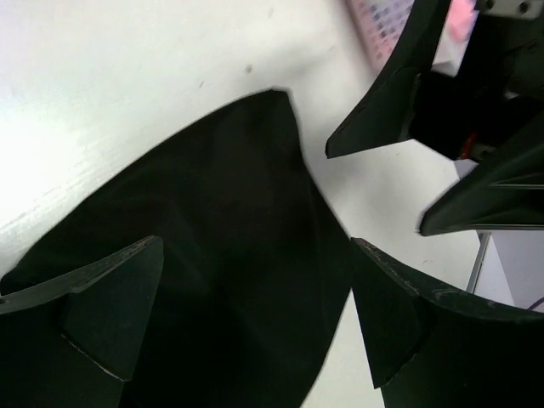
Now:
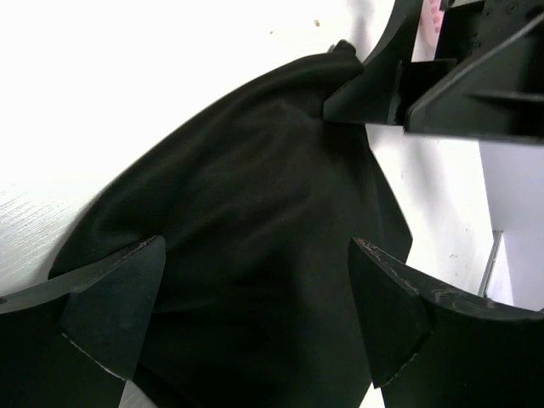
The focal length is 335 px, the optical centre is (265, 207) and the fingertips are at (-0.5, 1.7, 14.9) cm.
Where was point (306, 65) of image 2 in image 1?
[243, 107]
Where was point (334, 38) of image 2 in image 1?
[266, 84]
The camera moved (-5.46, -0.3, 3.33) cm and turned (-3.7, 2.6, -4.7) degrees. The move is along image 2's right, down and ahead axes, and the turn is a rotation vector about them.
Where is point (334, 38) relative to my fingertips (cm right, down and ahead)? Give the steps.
Same point in image 1: (266, 84)
Lens distortion: small
Corrected for the turn = (266, 84) rotated by (3.7, -2.6, 4.7) degrees = (262, 59)
Shift in x = 262 − 334 = -72 px
Pixels from centre = 262 − 265 = -3 px
Depth = (focal length × move right − pixels from centre × move ahead) / shift = (335 × (-5.46) − (-3) × 3.33) / (-72) = (-1829.1 − (-9.99)) / (-72) = -1819.11 / (-72) = 25.3 cm
Right of the camera ≈ 5.3 cm
Down from the camera ≈ -12.9 cm
Offset = (right, down, depth) − fingertips = (5.3, -12.9, 25.3) − (-0.5, 1.7, 14.9) = (5.8, -14.6, 10.4) cm
Would the fingertips close on that exact spot? no
